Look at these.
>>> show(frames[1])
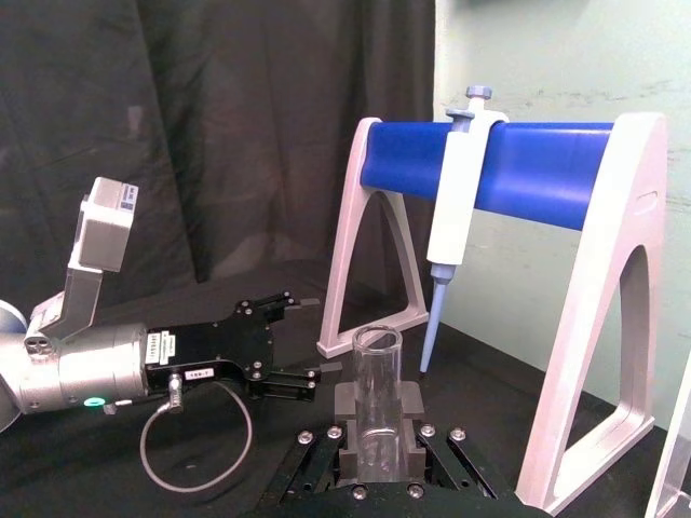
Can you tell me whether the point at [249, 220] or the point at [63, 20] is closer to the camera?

point at [63, 20]

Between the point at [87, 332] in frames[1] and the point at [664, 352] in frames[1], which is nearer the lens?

point at [87, 332] in frames[1]

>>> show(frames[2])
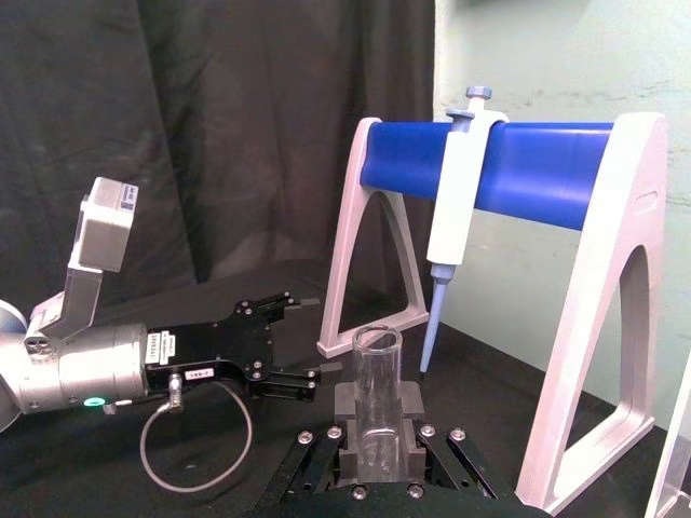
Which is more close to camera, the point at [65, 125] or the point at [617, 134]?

point at [617, 134]

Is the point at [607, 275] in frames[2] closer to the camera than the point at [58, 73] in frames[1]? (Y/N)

Y

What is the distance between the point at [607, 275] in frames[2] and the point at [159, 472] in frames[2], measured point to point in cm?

37.8

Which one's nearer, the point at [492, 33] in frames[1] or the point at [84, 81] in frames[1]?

point at [84, 81] in frames[1]

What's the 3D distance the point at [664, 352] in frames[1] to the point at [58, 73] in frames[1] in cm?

95.2

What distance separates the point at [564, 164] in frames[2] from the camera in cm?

28.4

